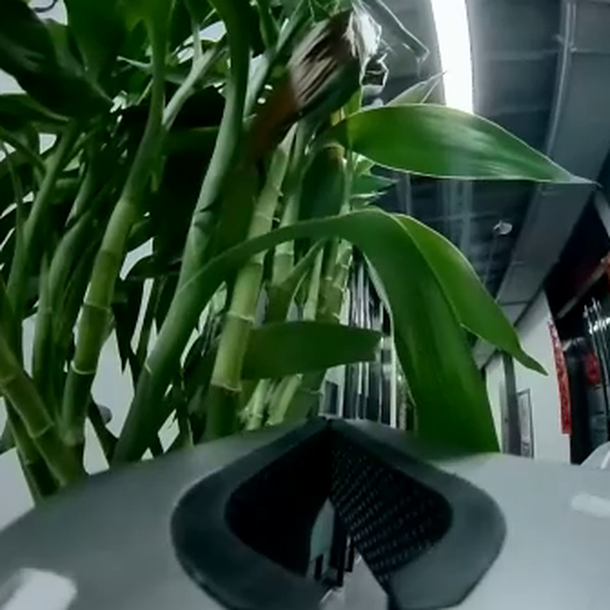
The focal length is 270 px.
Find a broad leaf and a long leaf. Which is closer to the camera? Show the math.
Broad leaf: at (285, 349), depth ~ 14.0 cm
Long leaf: at (416, 138), depth ~ 20.8 cm
Comparison: 14.0 < 20.8
Closer to the camera: broad leaf
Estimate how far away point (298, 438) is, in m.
0.088
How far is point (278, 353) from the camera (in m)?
0.140
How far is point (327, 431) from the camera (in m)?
0.097
